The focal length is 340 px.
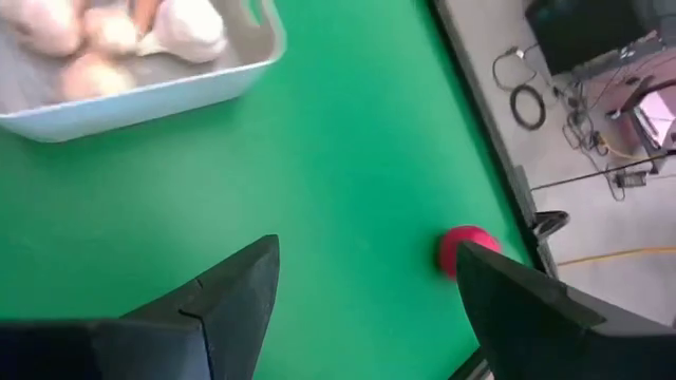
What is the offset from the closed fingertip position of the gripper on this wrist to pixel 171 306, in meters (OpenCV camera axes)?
(-0.041, 0.002, -0.048)

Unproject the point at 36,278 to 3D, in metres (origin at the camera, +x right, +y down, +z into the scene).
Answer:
(-0.210, 0.059, 0.236)

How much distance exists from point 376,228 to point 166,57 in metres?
0.26

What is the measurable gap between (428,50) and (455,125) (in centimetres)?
10.6

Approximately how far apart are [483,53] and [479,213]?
1.80 meters

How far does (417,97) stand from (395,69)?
45mm

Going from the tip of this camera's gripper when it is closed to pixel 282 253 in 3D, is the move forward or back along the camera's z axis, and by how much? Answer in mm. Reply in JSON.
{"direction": "forward", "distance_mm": 213}

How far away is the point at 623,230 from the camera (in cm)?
241.2

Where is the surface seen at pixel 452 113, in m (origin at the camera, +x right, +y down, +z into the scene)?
(0.153, -0.107, 0.461)

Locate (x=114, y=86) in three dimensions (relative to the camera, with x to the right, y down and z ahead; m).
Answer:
(-0.177, -0.084, 0.268)

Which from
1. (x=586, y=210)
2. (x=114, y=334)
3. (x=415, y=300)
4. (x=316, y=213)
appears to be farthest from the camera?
(x=586, y=210)

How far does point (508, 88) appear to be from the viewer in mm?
1986

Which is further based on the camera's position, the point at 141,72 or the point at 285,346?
the point at 285,346

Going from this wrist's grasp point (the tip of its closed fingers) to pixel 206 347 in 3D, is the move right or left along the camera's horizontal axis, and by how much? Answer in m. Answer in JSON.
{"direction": "left", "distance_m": 0.033}

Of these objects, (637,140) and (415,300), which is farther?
(637,140)

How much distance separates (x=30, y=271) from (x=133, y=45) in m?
0.19

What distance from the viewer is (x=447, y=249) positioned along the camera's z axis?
39.4 cm

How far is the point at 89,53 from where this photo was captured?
0.864 ft

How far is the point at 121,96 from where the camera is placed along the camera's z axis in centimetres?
20.9

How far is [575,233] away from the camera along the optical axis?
2.13m

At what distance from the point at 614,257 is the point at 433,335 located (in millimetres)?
2671

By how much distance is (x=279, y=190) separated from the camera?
329 millimetres

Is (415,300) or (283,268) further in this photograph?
(415,300)

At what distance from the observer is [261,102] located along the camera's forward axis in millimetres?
332

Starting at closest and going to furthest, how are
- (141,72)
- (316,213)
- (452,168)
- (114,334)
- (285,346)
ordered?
(114,334) < (141,72) < (285,346) < (316,213) < (452,168)

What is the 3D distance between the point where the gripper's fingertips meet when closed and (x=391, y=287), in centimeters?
28.3

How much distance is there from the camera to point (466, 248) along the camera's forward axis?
101 millimetres
